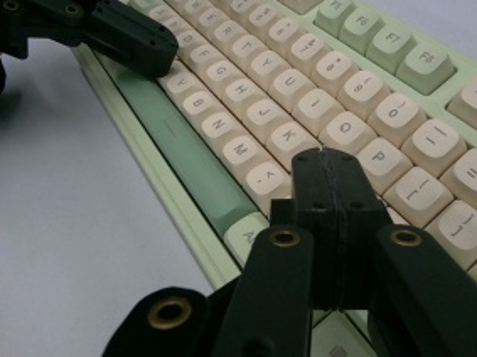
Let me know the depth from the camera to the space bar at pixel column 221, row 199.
Roughly 14.5 centimetres from the viewpoint.
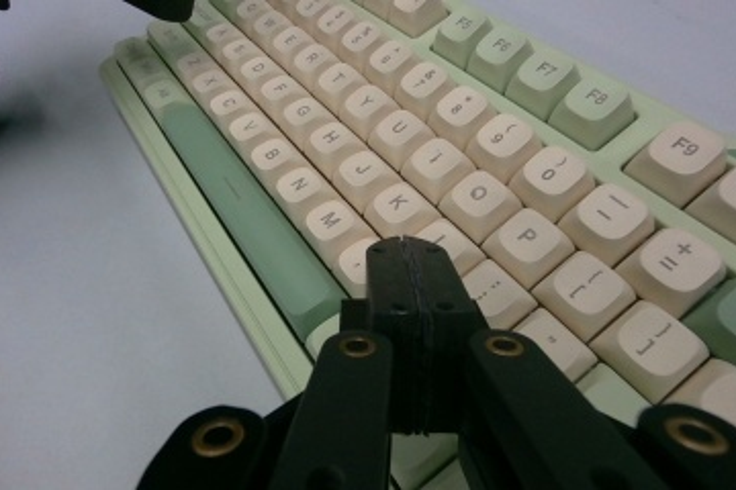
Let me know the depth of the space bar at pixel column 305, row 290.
Roughly 12.6 centimetres from the viewpoint.
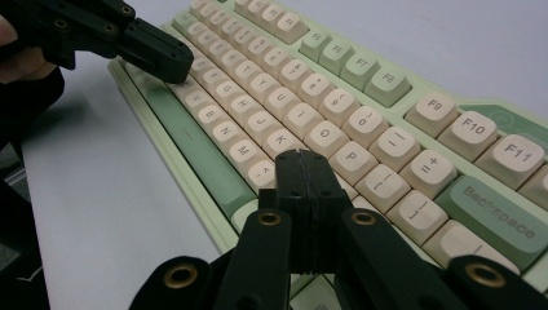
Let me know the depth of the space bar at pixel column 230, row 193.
Roughly 14.2 centimetres from the viewpoint.
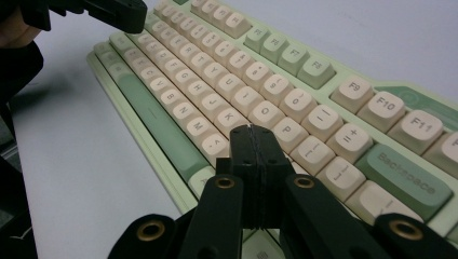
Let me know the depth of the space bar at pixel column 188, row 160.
Roughly 14.4 centimetres from the viewpoint.
